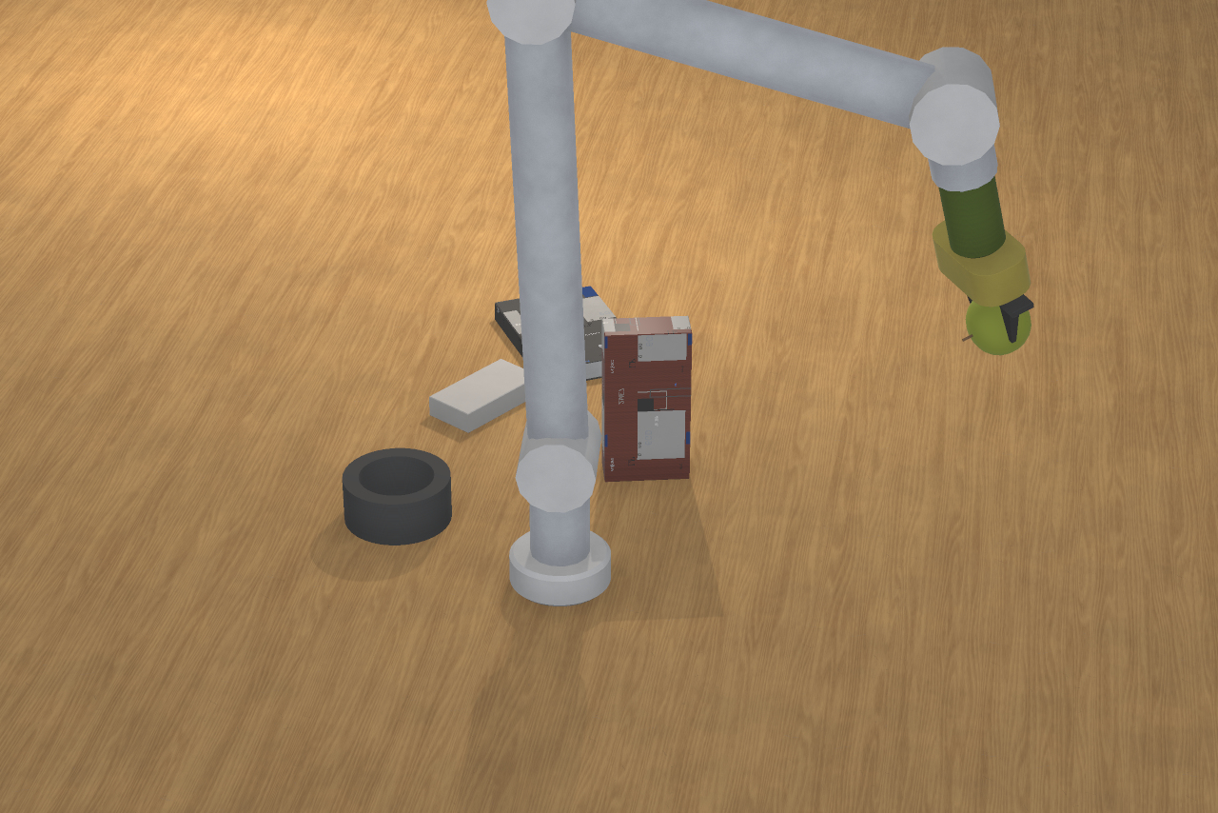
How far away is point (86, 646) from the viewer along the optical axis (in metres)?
2.482

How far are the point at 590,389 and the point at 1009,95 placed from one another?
991 mm

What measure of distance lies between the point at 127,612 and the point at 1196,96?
5.807 ft

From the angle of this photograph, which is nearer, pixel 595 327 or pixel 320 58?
pixel 595 327

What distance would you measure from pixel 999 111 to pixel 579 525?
4.214 ft

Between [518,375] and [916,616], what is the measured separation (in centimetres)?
58.0

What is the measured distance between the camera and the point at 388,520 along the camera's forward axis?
2619 millimetres

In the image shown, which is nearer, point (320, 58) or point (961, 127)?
point (961, 127)

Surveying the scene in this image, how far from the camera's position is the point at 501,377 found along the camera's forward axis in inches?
113.40

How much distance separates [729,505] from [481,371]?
0.355 m

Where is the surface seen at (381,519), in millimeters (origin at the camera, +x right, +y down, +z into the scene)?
(-225, 112, 2620)

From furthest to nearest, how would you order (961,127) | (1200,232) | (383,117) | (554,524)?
(383,117) > (1200,232) > (554,524) > (961,127)

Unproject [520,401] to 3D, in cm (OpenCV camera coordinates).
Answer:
(-9.7, -0.6, 287.4)

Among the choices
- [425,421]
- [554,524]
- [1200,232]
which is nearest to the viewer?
[554,524]

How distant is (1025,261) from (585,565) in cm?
52.4

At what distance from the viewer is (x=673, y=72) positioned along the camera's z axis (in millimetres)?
3680

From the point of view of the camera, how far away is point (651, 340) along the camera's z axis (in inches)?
104.65

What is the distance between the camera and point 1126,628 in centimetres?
250.8

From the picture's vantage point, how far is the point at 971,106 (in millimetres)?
2211

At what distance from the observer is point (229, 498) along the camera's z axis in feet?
8.891

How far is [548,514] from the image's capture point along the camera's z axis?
2510mm

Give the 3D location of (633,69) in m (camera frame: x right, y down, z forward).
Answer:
(0.034, -0.470, 3.691)

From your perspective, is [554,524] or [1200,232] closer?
[554,524]
